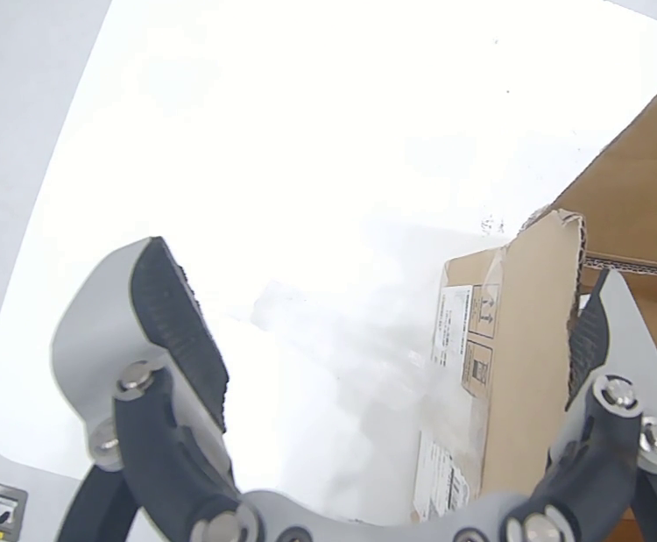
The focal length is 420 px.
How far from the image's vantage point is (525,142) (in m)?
0.393

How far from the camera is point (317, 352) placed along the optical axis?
388mm

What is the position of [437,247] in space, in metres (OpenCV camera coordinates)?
(0.104, -0.022, 0.391)

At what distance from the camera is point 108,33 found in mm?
399

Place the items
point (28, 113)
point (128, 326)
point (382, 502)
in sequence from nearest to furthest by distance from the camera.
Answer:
point (128, 326) < point (382, 502) < point (28, 113)

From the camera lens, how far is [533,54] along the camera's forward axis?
0.396m

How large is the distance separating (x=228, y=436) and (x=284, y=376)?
0.230 feet

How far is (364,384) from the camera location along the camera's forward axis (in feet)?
1.269

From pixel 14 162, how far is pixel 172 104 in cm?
86.3

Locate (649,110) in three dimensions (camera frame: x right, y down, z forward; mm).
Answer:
(111, -56, 128)

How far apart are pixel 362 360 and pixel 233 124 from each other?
24.8 centimetres

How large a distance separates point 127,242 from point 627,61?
53.4 cm

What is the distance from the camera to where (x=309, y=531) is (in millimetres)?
58

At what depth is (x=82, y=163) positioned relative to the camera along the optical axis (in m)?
0.396

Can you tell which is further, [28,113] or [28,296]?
[28,113]

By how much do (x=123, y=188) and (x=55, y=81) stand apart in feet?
2.883

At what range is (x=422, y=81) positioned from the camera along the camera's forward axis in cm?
39.6

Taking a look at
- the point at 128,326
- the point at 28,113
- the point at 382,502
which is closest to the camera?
the point at 128,326

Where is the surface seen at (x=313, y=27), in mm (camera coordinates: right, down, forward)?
(-16, -235, 399)

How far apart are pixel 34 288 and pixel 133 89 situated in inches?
7.75

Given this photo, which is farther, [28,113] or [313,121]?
[28,113]

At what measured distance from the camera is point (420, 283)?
0.390 meters
